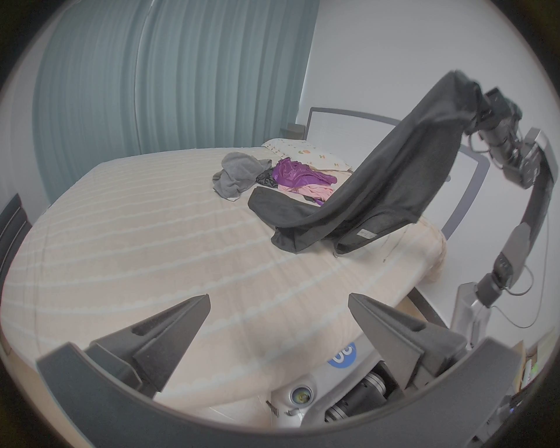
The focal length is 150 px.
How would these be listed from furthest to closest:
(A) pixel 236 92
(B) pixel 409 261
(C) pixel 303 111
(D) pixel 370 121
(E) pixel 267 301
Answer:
(C) pixel 303 111 > (A) pixel 236 92 > (D) pixel 370 121 > (B) pixel 409 261 > (E) pixel 267 301

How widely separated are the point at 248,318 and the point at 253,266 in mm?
110

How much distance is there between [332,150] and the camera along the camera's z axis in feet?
3.680

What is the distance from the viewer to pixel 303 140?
4.550ft

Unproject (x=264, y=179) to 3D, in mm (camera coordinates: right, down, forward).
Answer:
(-62, -188, 629)

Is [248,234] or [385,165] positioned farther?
[248,234]

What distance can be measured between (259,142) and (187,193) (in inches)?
55.08

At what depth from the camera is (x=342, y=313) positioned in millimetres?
245

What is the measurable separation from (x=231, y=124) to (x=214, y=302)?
1634 millimetres

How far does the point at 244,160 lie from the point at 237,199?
0.170 metres

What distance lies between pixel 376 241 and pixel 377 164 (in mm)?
327

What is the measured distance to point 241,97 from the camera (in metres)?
1.197

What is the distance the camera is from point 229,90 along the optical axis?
1.108 metres

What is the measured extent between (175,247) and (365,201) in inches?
16.00

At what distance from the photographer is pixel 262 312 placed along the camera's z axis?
0.768ft

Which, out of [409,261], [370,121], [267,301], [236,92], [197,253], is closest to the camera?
[267,301]

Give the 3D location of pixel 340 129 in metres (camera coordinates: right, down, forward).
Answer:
(0.475, -0.743, 1.015)

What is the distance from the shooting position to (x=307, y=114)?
1.367 metres

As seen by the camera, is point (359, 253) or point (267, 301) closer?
point (267, 301)

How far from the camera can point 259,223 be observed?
42.2cm

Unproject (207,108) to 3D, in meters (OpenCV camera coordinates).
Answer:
(-0.684, -1.099, 1.143)

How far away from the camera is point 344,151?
102.3 centimetres

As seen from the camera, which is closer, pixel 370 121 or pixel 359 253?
pixel 359 253
